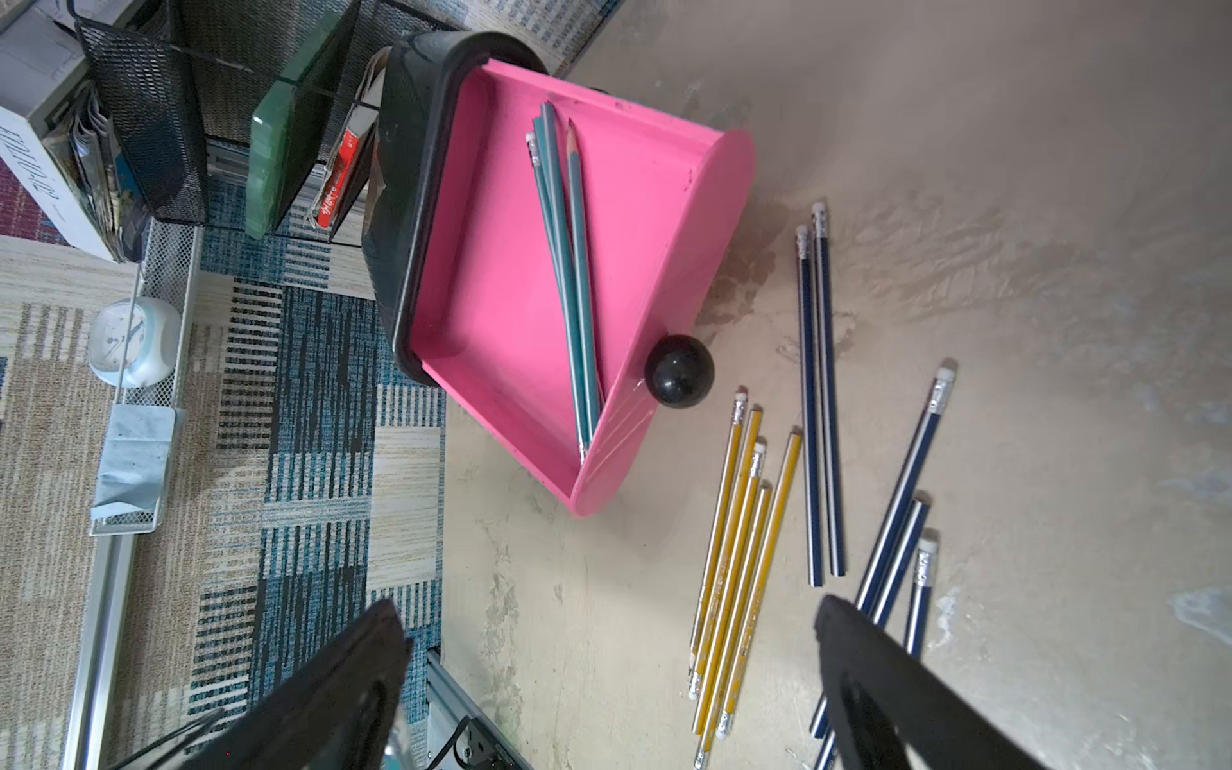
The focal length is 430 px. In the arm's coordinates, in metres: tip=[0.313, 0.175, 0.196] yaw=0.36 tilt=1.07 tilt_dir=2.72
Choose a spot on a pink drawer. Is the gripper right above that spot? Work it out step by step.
Pink drawer: pixel (493, 267)
Going straight down, the gripper lands at: (914, 548)
Gap right in the image ≈ -0.177 m
Gap up in the image ≈ 0.155 m
Image right, in the arm's axes = (cos(yaw), sin(yaw)) = (cos(0.36), sin(0.36)) = (0.936, 0.352)
Image up, in the arm's axes = (-sin(yaw), cos(yaw)) = (-0.352, 0.936)
Move = gap right × image right + gap up × image up = -0.177 × (0.936, 0.352) + 0.155 × (-0.352, 0.936) = (-0.220, 0.083) m
Target = tip + move = (0.313, 0.175) + (-0.220, 0.083) = (0.093, 0.258) m
Distance to move = √((-0.220)² + 0.083²) = 0.235 m
Lined up (within 0.02 m)? 0.235 ≥ 0.02, so no
